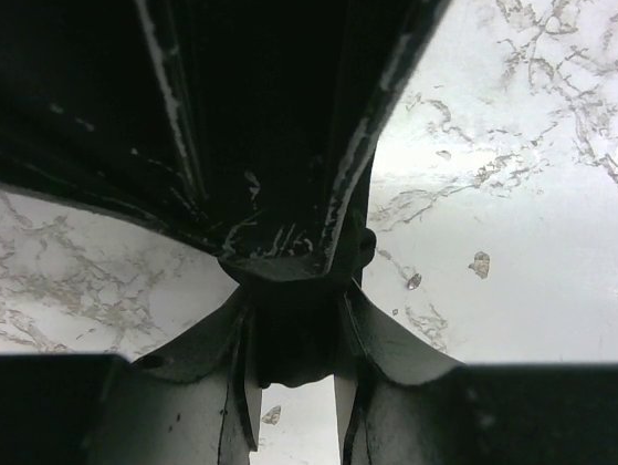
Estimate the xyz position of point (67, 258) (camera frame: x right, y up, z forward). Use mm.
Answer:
(-85, -9, 151)

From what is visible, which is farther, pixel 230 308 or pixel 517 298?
pixel 517 298

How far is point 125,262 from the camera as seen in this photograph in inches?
6.01

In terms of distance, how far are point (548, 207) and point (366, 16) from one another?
0.437 ft

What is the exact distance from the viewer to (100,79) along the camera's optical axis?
0.05 metres

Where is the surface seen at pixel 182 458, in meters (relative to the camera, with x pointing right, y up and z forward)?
(-0.016, -0.028, 0.054)

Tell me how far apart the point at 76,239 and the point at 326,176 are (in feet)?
0.38

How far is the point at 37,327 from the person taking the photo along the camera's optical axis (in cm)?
16.2

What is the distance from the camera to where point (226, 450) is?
0.07 m

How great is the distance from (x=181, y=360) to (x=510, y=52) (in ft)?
0.42

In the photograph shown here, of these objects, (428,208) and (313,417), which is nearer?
(428,208)

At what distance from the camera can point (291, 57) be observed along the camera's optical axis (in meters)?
0.05

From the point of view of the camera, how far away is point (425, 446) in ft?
0.15

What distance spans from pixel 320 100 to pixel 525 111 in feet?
0.35

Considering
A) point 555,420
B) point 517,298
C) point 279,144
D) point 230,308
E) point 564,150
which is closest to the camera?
point 555,420

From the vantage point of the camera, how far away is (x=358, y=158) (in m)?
0.06

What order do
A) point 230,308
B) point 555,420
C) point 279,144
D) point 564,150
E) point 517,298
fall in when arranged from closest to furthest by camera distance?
point 555,420, point 279,144, point 230,308, point 564,150, point 517,298

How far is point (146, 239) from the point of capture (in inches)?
5.88

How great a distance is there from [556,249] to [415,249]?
2.08 inches

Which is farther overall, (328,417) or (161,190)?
(328,417)

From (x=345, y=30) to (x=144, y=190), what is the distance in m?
0.04

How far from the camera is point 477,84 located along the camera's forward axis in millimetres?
134

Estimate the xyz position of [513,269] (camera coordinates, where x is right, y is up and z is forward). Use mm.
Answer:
(76, -14, 161)
